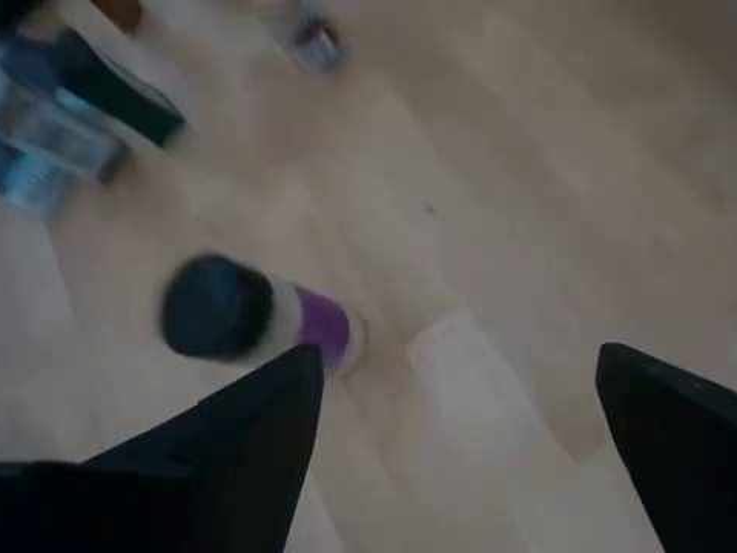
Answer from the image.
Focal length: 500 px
the dark lid real width: 4.5 cm
viewer distance to the dark lid: 19.9 cm
